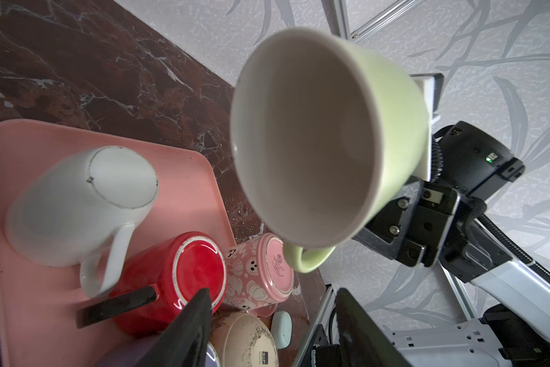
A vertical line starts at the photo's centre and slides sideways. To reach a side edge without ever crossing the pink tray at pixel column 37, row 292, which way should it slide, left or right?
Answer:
right
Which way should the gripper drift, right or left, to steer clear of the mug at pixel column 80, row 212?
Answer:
right
